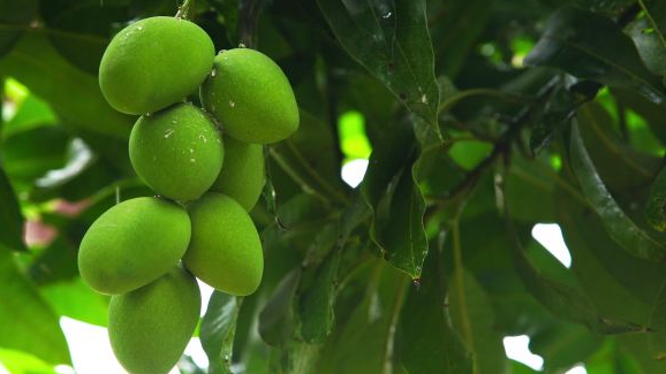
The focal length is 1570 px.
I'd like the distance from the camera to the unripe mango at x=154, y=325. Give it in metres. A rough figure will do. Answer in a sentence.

The range from the camera to the unripe mango at x=154, y=325 is 1.19 m.

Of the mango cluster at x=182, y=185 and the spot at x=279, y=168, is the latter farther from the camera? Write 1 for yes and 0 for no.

1

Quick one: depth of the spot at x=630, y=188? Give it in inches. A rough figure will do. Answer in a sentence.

The z-distance from the camera to the spot at x=630, y=188 is 64 in.

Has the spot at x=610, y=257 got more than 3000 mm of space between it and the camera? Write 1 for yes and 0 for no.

0

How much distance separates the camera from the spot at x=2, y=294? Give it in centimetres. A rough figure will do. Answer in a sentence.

The spot at x=2, y=294 has a depth from the camera of 182 cm.

